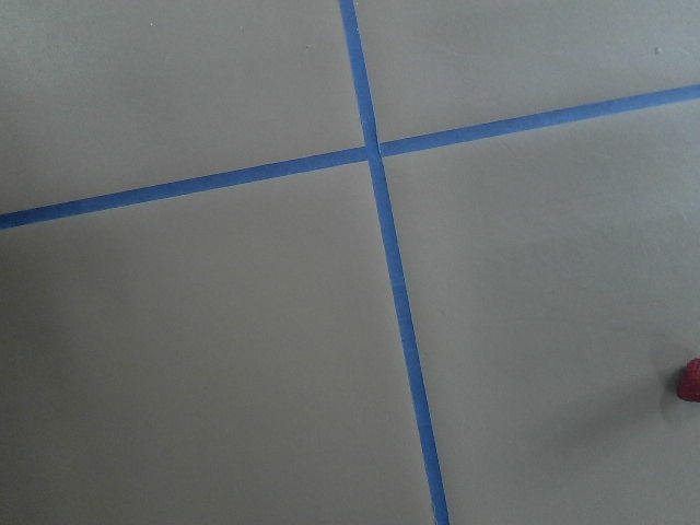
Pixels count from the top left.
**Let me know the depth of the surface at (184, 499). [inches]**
14.0 inches

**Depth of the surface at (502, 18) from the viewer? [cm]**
35.0 centimeters

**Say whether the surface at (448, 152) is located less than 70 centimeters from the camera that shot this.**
Yes

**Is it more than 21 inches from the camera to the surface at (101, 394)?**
No

